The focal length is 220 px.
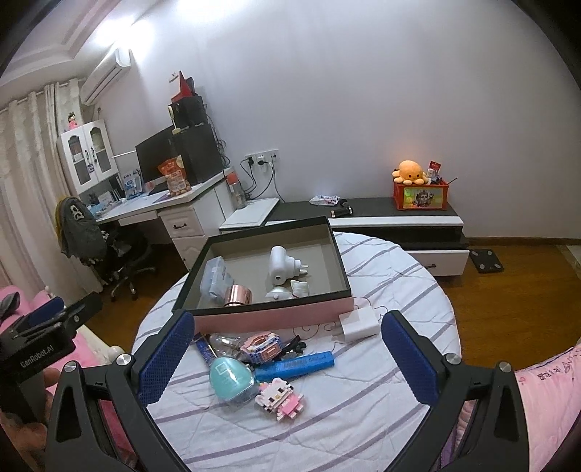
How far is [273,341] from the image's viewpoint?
0.899 ft

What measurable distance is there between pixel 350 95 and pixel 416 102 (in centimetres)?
41.0

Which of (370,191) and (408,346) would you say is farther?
(370,191)

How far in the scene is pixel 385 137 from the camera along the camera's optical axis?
1.153 metres

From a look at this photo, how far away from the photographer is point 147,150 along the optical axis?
4.678 ft

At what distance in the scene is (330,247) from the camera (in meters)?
0.468

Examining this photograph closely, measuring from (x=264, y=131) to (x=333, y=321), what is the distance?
1.362m

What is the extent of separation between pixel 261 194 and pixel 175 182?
649 mm

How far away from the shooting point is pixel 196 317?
0.320m

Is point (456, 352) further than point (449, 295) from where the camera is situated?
No

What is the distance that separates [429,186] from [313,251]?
3.285ft

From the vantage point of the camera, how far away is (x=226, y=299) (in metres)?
0.349

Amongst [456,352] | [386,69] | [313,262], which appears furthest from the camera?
[386,69]

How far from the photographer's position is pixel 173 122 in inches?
43.86

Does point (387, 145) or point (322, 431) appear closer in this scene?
point (322, 431)

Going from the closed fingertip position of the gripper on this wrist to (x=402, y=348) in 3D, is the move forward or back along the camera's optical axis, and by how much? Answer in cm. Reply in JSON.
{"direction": "back", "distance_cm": 4.9}

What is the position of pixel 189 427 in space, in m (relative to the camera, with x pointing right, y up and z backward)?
(-0.125, -0.228, -0.199)

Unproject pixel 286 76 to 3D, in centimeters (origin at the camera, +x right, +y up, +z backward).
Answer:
(-0.1, 105.9, -108.0)

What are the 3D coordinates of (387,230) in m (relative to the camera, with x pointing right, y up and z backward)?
(0.538, 0.097, -1.107)

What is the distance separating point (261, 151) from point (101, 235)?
4.550 feet

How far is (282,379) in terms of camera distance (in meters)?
0.251

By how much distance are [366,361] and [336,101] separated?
135.6 cm

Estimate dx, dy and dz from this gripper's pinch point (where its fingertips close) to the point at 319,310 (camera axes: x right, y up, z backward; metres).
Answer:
(0.045, -0.050, -0.175)

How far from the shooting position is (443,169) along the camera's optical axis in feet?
3.709

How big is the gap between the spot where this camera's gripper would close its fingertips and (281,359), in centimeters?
18.2

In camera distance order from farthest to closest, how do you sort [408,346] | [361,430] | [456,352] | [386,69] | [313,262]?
[386,69], [313,262], [456,352], [361,430], [408,346]

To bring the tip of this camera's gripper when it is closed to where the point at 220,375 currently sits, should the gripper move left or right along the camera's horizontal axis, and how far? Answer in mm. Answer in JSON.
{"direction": "left", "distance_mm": 85}
